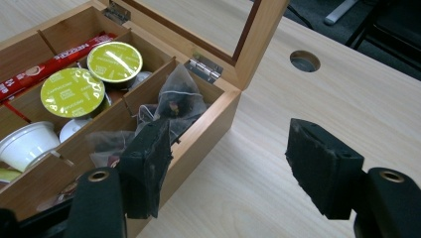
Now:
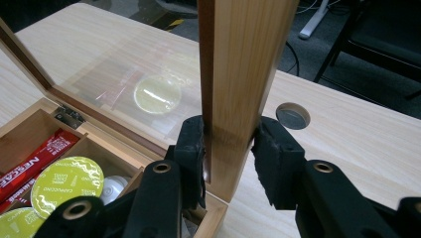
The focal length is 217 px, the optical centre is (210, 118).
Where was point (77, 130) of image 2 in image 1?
[123, 25]
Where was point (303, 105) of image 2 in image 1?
[316, 55]
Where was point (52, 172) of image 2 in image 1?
[103, 48]
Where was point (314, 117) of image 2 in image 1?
[324, 65]
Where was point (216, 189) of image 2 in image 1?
[235, 70]
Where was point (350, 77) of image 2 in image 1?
hidden
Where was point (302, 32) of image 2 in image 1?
[328, 17]
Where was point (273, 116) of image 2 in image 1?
[287, 58]
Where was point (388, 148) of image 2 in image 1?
[386, 98]
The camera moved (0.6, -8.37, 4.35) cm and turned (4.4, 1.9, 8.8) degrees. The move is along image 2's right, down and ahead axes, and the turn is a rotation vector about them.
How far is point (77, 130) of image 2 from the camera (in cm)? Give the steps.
Match in image 1: (123, 25)
Lens distortion: small
Without the rotation = (123, 25) rotated by (-4.4, -1.9, -8.8) degrees = (105, 57)
Parallax in y = 57 − 130 = -73 px
Pixels from centre = 57 − 118 = -61 px
Depth = (focal length × move down − pixels from centre × move ahead) / parallax = (217 × (-8.37) − (-61) × 4.35) / (-73) = (-1816.29 − (-265.35)) / (-73) = -1550.94 / (-73) = 21.2 cm
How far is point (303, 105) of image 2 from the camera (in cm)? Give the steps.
Match in image 1: (316, 55)
Lens distortion: small
Without the rotation = (316, 55) rotated by (-4.4, -1.9, -8.8) degrees = (296, 59)
Parallax in y = 59 − 105 = -46 px
Pixels from centre = 59 − 118 = -59 px
Depth = (focal length × move down − pixels from centre × move ahead) / parallax = (217 × (-8.37) − (-59) × 4.35) / (-46) = (-1816.29 − (-256.65)) / (-46) = -1559.64 / (-46) = 33.9 cm
